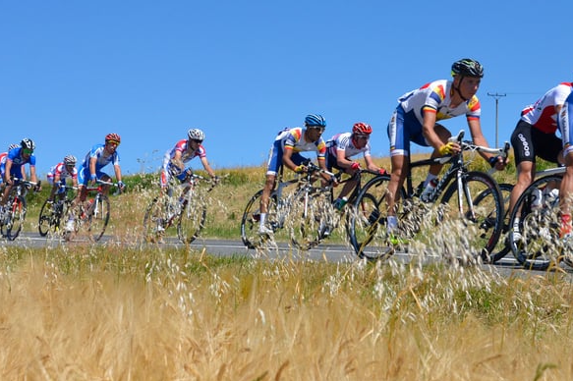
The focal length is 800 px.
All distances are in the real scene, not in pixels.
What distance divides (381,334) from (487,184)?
19.9ft

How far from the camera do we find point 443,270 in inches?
187

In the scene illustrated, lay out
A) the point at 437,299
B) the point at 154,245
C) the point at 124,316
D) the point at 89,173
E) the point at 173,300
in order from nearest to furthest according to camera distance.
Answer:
the point at 124,316 < the point at 173,300 < the point at 437,299 < the point at 154,245 < the point at 89,173

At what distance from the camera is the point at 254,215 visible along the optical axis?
46.3 feet

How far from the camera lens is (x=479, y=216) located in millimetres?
6195

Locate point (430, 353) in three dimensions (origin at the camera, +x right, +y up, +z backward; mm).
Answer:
(514, -582, -2909)

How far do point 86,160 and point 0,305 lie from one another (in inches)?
572

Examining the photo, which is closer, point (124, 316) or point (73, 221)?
point (124, 316)

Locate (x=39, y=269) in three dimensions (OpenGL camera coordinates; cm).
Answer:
(-166, -53, -536)

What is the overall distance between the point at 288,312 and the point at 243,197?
82.7ft

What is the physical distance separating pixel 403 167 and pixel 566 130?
192cm

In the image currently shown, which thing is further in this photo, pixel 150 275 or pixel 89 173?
pixel 89 173

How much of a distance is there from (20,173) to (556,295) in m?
18.2

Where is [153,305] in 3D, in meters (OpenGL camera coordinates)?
(-0.59, -0.51, -3.54)

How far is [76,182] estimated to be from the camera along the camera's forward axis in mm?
19029

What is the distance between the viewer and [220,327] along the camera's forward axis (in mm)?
3180

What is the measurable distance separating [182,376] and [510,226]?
6.90m

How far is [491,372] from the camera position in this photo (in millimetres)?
2675

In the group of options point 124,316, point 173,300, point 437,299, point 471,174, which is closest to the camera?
point 124,316

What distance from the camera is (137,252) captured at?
7150 mm

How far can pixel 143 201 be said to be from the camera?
8554 mm

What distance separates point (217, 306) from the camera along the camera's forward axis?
12.9 feet

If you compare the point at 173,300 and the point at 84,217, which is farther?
the point at 84,217
